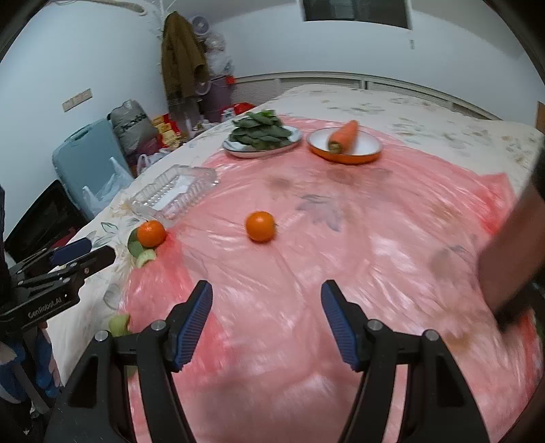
<question>Can you tell whether the orange at (260, 225) is broader than 1.7 cm?</question>
<answer>Yes.</answer>
<question>Depth to the orange at (260, 225), please. Measure in cm.</question>
<answer>Depth: 25.2 cm.</answer>
<question>Quick one: depth of the suitcase at (101, 142)? Measure in cm.</question>
<answer>I'd say 92.3 cm.</answer>
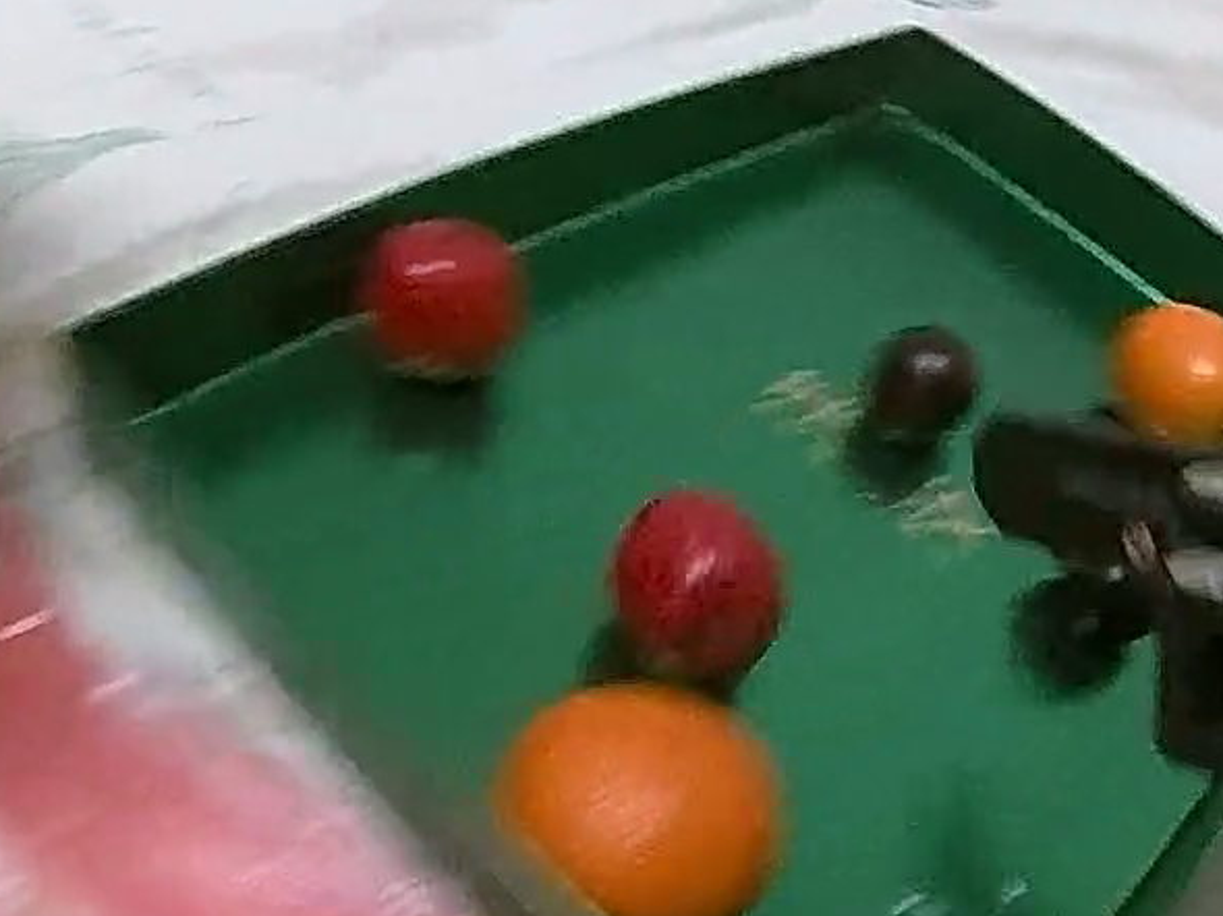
<question>Can you tell whether the red apple at (701, 589) is broader than 6.1 cm?</question>
<answer>No.</answer>
<question>Depth to the orange at (645, 796), please. Measure in cm.</question>
<answer>Depth: 18.7 cm.</answer>
<question>Quick one: depth of the red apple at (701, 589)? Measure in cm.</question>
<answer>I'd say 21.6 cm.</answer>
